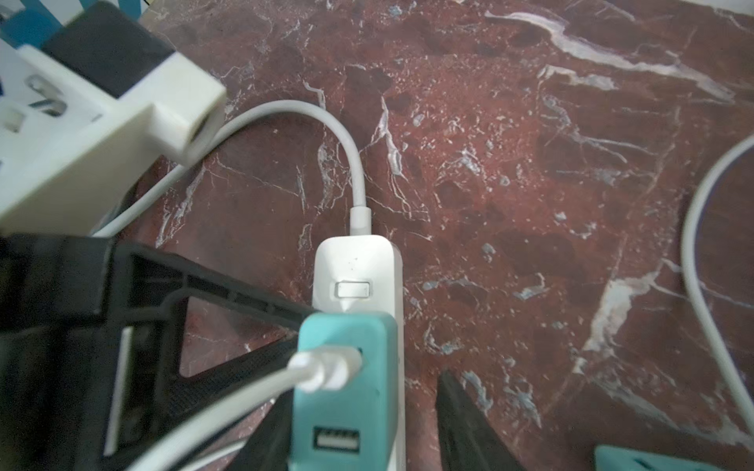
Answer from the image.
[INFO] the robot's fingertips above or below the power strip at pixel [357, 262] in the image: below
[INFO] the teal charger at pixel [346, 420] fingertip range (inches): 1
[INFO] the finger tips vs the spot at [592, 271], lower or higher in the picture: lower
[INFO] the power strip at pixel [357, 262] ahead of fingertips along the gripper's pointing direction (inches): 2
